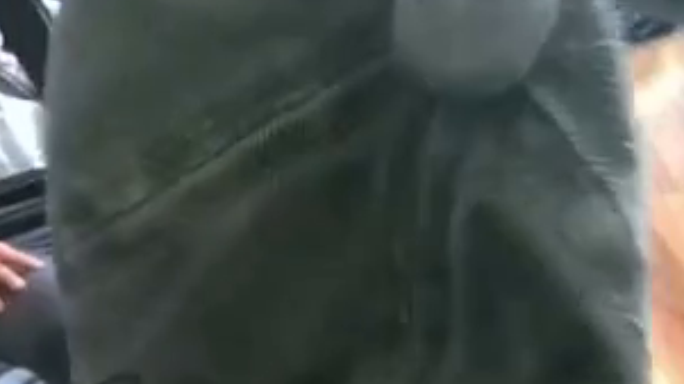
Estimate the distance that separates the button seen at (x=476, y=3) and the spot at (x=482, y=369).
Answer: ~1.8 inches
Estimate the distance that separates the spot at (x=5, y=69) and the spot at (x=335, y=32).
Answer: ~56.3 inches
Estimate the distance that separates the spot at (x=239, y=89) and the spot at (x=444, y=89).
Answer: ~1.3 inches
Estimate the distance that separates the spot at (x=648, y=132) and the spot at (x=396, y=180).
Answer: ~19.2 inches
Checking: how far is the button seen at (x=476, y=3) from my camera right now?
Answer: ~3.7 inches
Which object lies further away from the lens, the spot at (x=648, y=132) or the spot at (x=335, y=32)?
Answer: the spot at (x=648, y=132)
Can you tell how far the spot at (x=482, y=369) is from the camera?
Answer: ~3.6 inches
